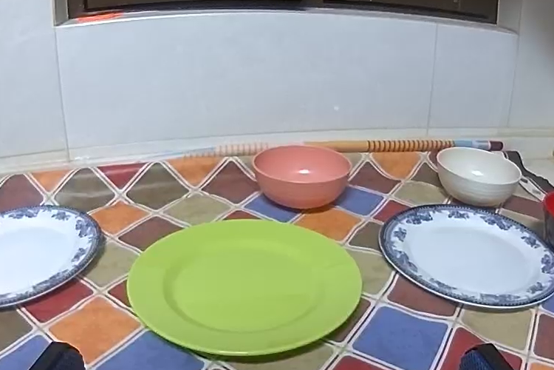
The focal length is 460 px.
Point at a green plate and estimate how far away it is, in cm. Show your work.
Location: (241, 286)
Edge pixels: (127, 288), (360, 288)
Size in pixels = 360 - 127 = 233 px
Physical size ≈ 20.5 cm
Depth = focal length · physical size / size in pixels = 460 · 20.5 / 233 = 40.5 cm
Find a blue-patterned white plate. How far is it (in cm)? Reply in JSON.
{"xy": [471, 256], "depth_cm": 46.3}
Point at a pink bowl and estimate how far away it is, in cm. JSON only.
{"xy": [295, 166], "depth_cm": 60.7}
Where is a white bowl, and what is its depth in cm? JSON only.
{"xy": [492, 186], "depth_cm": 53.2}
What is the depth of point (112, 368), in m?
0.319
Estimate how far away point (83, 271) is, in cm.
43.4
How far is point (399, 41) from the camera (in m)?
0.639
